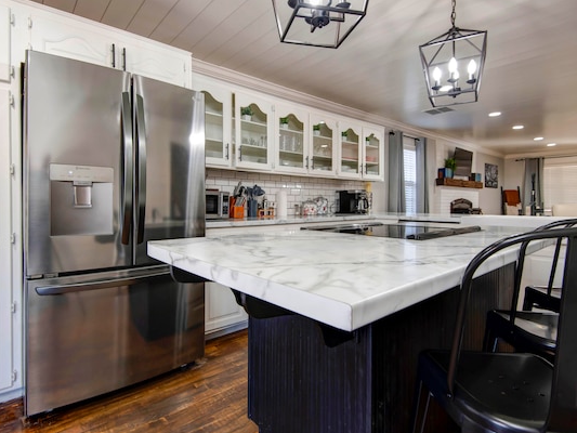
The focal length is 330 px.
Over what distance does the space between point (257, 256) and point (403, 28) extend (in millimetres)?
2375

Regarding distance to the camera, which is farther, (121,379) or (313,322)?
(121,379)

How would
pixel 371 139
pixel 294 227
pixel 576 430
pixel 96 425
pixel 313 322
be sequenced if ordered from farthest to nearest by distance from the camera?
1. pixel 371 139
2. pixel 294 227
3. pixel 96 425
4. pixel 313 322
5. pixel 576 430

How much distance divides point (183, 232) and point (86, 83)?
982 mm

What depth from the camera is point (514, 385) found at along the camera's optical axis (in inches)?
31.0

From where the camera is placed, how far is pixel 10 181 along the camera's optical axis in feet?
5.66

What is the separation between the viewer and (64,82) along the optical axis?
1.66 meters

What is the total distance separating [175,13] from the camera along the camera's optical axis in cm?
226

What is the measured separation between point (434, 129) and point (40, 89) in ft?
19.1

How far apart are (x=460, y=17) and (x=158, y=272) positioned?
8.80ft

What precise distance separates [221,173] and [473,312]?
8.54 feet

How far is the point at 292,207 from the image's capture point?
13.4ft

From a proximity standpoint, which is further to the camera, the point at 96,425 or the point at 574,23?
the point at 574,23

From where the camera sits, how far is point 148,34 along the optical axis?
2540mm

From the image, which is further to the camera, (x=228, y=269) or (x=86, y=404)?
(x=86, y=404)

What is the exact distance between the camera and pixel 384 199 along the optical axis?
5.42m

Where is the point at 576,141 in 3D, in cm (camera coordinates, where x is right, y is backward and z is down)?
(604, -727, -158)

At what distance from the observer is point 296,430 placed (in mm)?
1073

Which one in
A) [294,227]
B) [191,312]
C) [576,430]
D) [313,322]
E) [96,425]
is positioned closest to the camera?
[576,430]

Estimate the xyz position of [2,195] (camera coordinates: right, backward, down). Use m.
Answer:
(-1.52, -1.70, -0.11)

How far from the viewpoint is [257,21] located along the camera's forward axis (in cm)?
238

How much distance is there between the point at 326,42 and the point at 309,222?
1645 millimetres

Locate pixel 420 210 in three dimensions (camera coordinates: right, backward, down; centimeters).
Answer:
(231, -595, -10)
